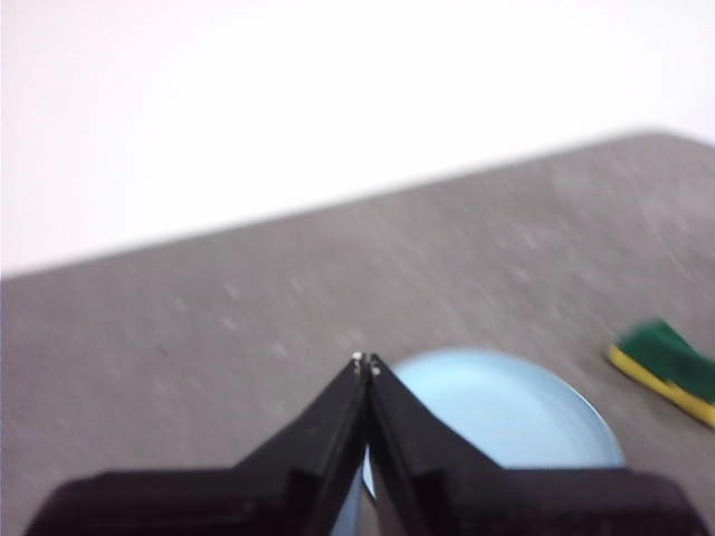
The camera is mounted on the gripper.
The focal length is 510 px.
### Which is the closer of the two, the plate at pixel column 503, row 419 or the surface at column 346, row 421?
The surface at column 346, row 421

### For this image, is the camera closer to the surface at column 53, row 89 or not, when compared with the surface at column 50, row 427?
No

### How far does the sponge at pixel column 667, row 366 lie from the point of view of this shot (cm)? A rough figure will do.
Roughly 46 centimeters

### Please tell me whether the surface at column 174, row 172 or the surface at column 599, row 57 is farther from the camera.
The surface at column 599, row 57

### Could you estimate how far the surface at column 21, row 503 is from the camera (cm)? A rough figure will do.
Roughly 40 centimeters

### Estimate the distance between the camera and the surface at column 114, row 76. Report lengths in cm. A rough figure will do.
Roughly 66 centimeters

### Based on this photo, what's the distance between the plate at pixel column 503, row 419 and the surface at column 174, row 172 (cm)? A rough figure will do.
Roughly 57 centimeters

